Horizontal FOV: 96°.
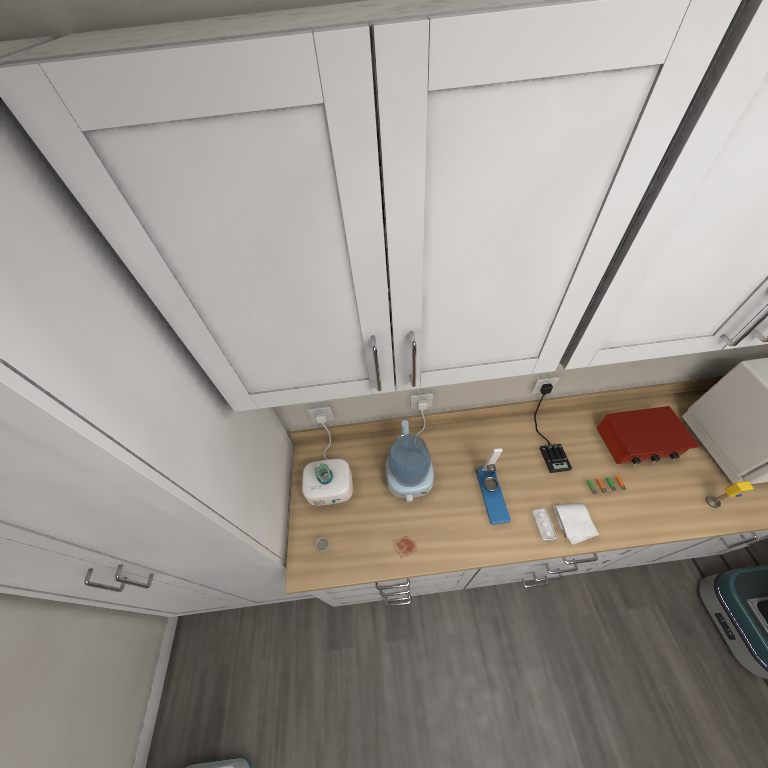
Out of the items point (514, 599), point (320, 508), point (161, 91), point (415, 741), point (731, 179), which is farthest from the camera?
point (514, 599)

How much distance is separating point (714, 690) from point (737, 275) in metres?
1.899

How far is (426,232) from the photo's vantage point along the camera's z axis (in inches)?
21.85

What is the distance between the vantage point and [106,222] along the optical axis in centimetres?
48.6

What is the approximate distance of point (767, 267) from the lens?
690 mm

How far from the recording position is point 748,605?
148.8 cm

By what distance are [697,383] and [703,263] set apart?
3.316 feet

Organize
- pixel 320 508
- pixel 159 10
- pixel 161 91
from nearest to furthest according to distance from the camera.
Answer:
pixel 161 91, pixel 159 10, pixel 320 508

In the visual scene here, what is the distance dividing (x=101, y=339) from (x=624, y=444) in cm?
147.0

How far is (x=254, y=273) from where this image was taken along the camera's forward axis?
57.9 cm

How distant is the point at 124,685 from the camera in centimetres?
143.9

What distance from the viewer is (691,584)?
5.735 feet

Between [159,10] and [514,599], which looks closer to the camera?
[159,10]

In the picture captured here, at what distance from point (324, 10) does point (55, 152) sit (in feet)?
1.265

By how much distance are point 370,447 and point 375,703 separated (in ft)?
3.924

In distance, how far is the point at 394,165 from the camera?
469mm

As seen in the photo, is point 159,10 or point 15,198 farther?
point 159,10

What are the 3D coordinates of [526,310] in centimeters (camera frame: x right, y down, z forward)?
(29.3, -15.1, 71.1)

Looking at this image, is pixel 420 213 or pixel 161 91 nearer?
pixel 161 91

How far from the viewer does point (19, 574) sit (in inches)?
36.23

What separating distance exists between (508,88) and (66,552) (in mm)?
1229

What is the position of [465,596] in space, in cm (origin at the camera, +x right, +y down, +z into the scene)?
(42.0, 109.6, 178.2)

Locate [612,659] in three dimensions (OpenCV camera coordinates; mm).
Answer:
(1053, 1270, 1592)
